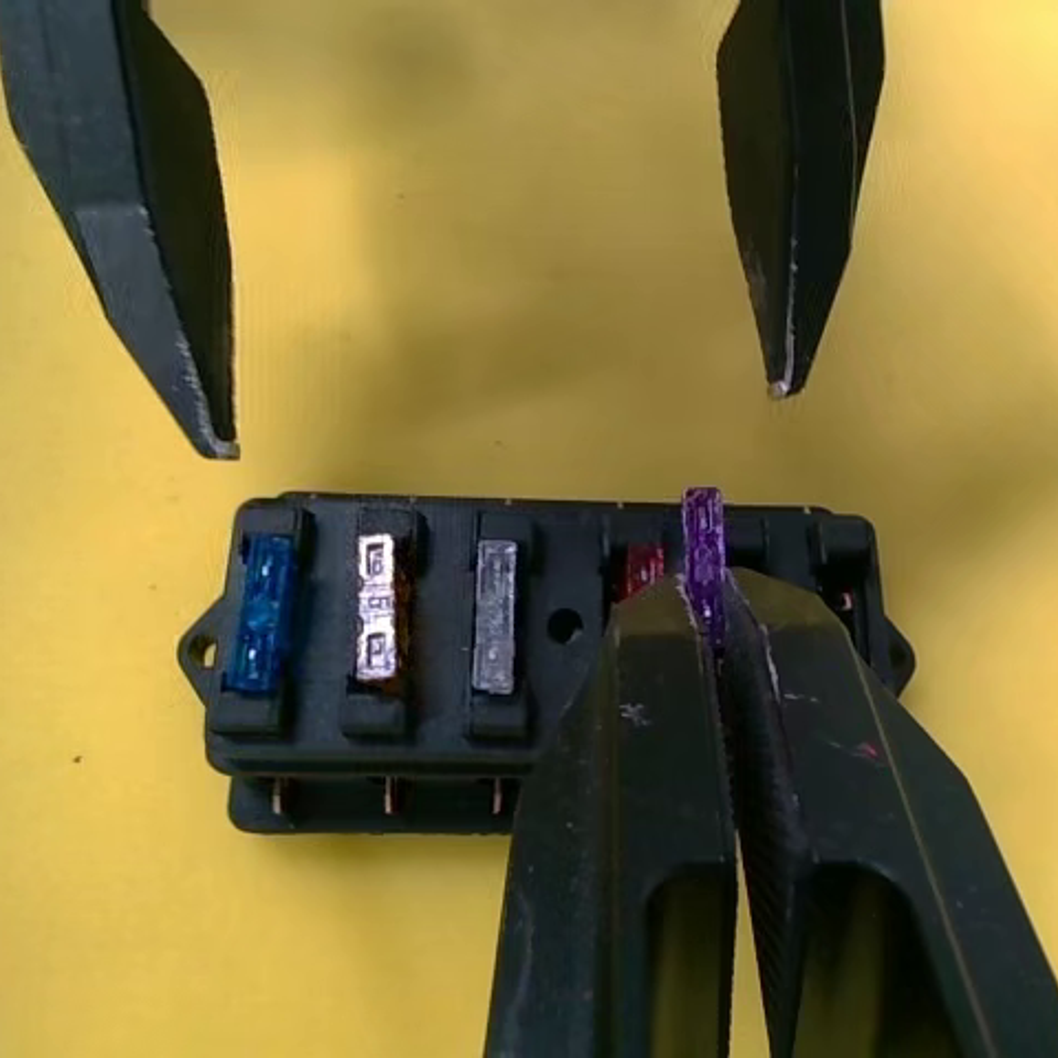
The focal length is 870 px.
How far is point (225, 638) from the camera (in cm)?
10.7
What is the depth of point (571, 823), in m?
0.063
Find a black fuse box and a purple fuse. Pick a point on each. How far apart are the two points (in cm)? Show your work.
Black fuse box: at (327, 750), depth ≈ 10.6 cm
Purple fuse: at (704, 516), depth ≈ 10.4 cm
Offset in the image plane ≈ 5.4 cm
Depth offset = 10.6 − 10.4 = 0.2 cm
Straight-line distance = √(offset in the image plane² + depth offset²) = √(5.4² + 0.2²) = 5.4 cm
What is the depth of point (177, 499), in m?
0.138
